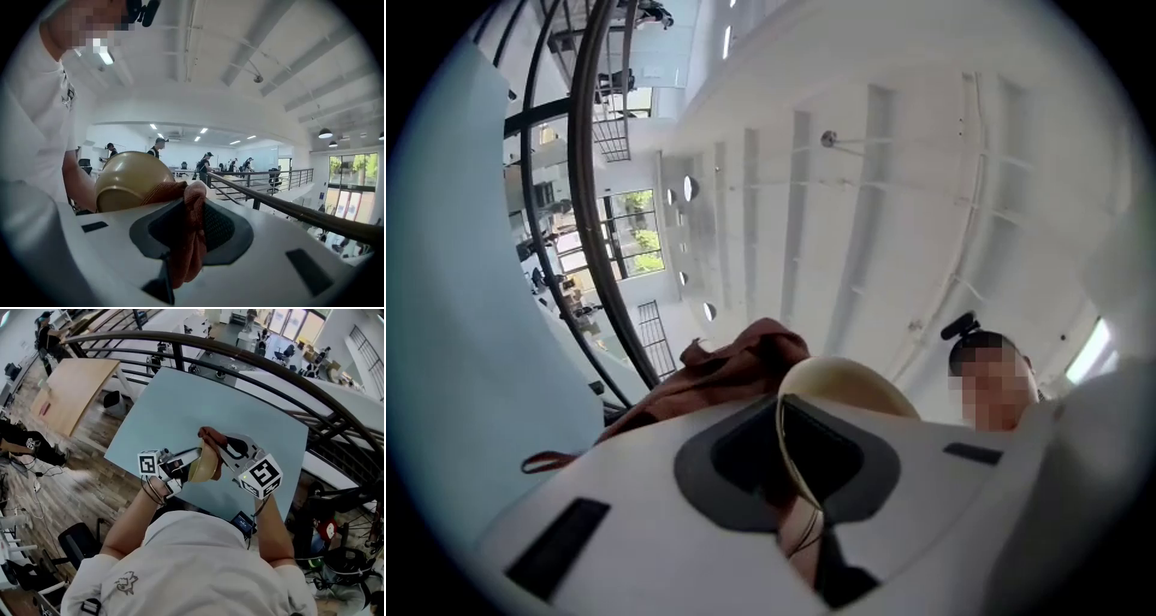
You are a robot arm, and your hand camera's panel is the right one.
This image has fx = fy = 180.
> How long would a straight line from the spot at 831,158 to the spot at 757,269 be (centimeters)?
It's about 303.4 centimeters.
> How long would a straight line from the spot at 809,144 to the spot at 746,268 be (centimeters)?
It's about 324.3 centimeters.
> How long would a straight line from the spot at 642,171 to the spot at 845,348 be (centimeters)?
It's about 782.1 centimeters.
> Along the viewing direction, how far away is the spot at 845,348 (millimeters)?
Estimated at 3072 millimeters.
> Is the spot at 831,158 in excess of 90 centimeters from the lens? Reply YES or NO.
YES
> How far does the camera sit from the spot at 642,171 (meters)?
That's 4.391 meters.
